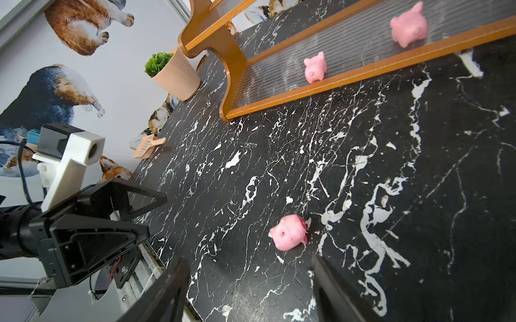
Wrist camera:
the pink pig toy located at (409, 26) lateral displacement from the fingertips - right: 19.1 cm
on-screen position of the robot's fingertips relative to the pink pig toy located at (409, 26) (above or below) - below
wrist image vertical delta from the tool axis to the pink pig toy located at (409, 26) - up: 12.9 cm
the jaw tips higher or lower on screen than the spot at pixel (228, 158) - lower
